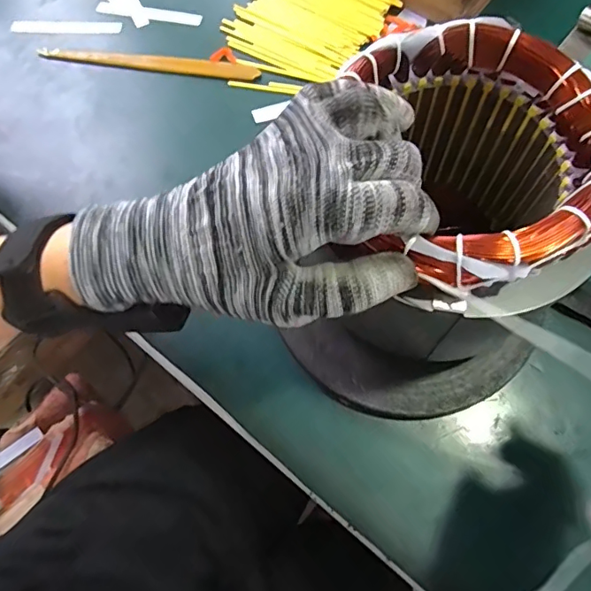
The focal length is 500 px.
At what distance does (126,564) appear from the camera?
43.4 centimetres

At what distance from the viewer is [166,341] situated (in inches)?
14.35

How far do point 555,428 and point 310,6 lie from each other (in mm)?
431

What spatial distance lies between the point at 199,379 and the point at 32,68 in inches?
13.44

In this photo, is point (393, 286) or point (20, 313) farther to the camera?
point (20, 313)

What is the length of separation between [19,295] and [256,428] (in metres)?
0.183

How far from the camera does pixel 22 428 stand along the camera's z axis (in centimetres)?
56.8

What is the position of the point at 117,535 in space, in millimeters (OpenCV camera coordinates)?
(-145, 192, 449)

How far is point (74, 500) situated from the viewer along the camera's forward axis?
0.483 metres

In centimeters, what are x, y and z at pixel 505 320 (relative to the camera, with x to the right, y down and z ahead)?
(8.8, 0.9, 21.1)

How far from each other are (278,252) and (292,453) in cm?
19.5

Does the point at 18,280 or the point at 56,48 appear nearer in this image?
the point at 18,280

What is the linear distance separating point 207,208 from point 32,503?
458 mm

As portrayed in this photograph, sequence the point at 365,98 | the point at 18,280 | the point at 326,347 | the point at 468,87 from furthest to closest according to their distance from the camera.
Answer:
the point at 326,347, the point at 468,87, the point at 18,280, the point at 365,98

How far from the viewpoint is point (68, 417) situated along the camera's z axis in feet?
1.908

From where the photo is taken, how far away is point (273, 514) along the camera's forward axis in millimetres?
512

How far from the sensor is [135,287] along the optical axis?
221 millimetres

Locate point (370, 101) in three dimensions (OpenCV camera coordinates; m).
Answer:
(0.031, -0.080, 0.195)

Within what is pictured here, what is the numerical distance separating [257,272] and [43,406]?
0.475m

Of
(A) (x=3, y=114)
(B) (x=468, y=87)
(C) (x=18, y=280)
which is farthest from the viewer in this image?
(A) (x=3, y=114)

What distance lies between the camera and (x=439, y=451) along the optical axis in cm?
34.4

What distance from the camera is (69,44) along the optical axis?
0.470 m

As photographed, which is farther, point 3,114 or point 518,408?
point 3,114
